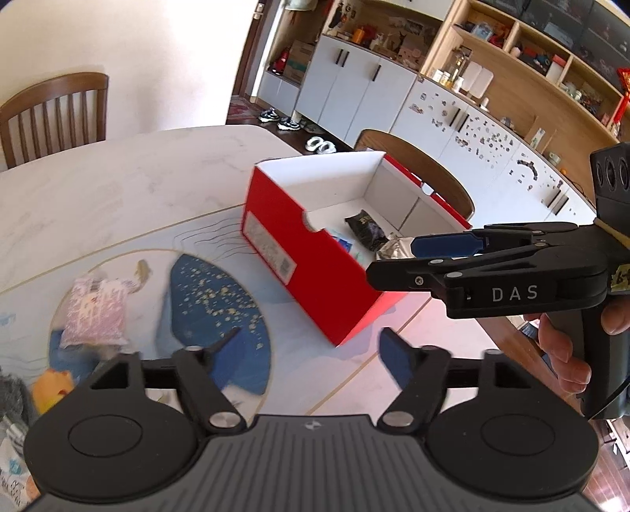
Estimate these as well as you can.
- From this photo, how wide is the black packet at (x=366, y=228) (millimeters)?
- about 39 mm
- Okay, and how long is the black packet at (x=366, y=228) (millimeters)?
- about 64 mm
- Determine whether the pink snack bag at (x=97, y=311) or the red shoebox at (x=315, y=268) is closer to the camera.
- the pink snack bag
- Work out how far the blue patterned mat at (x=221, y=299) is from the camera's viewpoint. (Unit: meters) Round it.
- about 0.32 m
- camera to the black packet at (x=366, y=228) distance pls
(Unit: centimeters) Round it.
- about 46 cm
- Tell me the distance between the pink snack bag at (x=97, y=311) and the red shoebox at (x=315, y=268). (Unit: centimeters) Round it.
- about 22 cm
